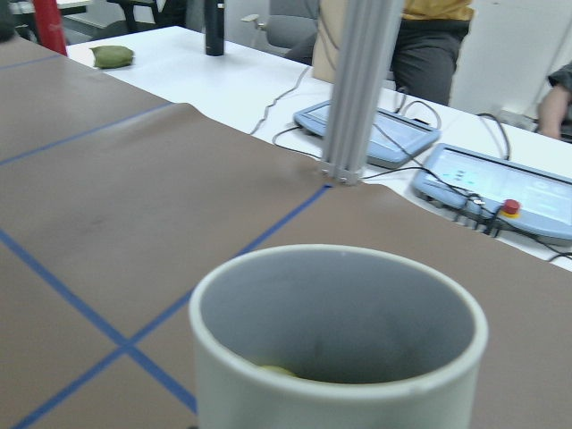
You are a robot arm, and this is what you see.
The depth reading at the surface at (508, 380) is 38 cm.
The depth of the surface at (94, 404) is 34 cm.
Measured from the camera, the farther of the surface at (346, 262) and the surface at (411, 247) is the surface at (411, 247).
